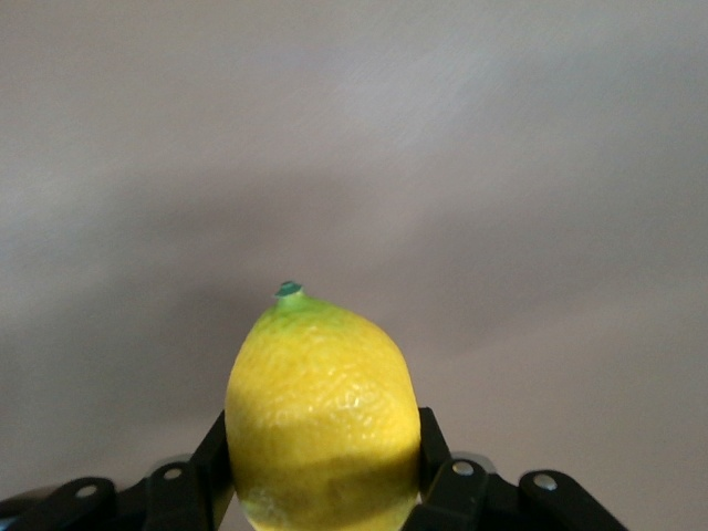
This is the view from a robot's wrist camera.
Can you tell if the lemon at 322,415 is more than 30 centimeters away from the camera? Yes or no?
no
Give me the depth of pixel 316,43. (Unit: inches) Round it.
About 8 inches.
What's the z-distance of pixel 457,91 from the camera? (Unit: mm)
It's roughly 227 millimeters from the lens.
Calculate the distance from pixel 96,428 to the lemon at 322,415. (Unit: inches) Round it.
Around 8 inches.
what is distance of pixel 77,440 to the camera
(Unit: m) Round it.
Estimated at 0.26 meters.
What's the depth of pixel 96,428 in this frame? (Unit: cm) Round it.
About 26 centimeters from the camera.
